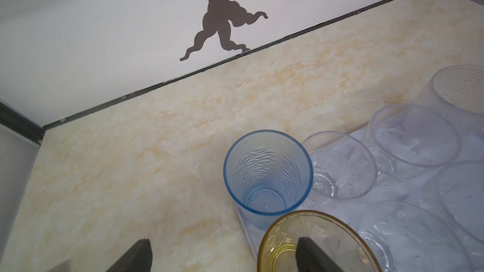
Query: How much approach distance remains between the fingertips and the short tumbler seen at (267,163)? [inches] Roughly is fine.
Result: Roughly 6 inches
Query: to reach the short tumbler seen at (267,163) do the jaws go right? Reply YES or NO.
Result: YES
